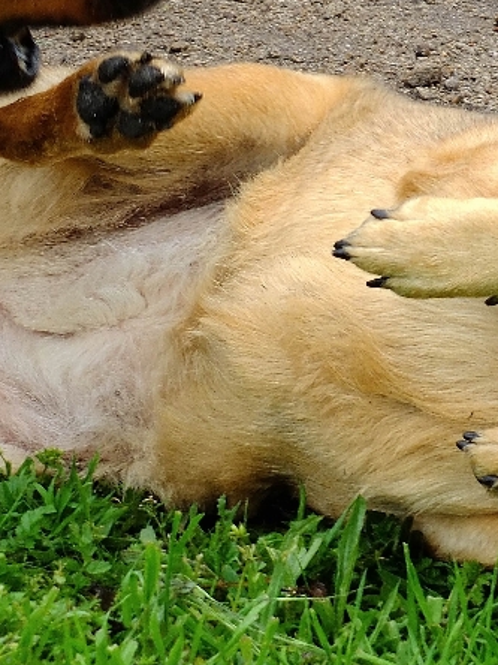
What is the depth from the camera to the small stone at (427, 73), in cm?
583.6
